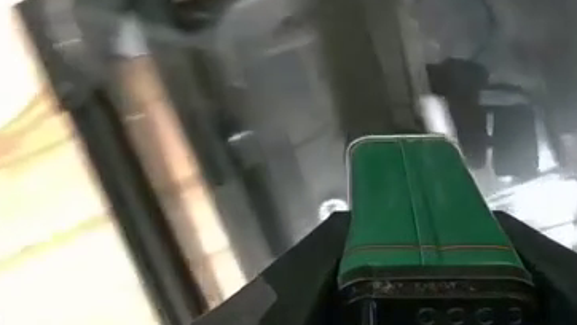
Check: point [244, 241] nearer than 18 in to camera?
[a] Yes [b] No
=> a
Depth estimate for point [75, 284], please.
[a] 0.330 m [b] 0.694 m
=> a
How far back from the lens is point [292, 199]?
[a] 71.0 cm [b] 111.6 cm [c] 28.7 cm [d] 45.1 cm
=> c
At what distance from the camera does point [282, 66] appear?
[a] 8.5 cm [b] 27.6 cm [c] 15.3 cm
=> b
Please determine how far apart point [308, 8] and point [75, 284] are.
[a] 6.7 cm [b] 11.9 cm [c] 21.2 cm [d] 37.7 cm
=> c
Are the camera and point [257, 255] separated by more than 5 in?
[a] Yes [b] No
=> a
